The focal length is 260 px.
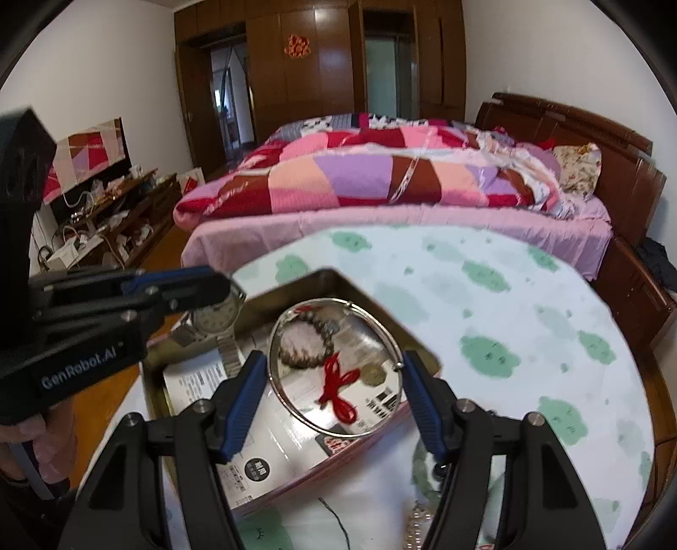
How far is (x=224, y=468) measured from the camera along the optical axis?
14.4cm

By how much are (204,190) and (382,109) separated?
340.7 centimetres

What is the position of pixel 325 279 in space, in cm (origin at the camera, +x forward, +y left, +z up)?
(25.5, 0.5, 1.0)

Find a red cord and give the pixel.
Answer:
[330, 385]

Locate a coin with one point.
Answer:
[373, 375]

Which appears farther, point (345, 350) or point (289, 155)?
point (289, 155)

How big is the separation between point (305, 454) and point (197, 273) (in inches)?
5.54

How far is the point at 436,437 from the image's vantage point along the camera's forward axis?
6.6 centimetres

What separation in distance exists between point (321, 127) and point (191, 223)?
3.889 feet

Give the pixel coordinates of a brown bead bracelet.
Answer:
(304,357)

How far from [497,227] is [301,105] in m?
2.747

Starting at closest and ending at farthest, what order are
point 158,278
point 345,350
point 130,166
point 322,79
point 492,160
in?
point 158,278 → point 345,350 → point 492,160 → point 130,166 → point 322,79

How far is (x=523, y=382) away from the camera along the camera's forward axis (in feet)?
0.585

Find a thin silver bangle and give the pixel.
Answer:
[279,383]

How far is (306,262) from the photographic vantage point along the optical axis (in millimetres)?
321

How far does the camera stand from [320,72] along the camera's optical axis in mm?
2190

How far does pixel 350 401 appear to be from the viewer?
190 millimetres

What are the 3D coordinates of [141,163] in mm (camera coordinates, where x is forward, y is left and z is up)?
(1745, 1781, 1176)

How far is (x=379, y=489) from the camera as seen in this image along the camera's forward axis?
0.447 ft

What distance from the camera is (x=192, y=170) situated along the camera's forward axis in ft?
8.099

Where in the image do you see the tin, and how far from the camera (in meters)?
[296,283], 0.238 meters

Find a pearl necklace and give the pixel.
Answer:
(417, 527)

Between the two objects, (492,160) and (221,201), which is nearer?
(221,201)
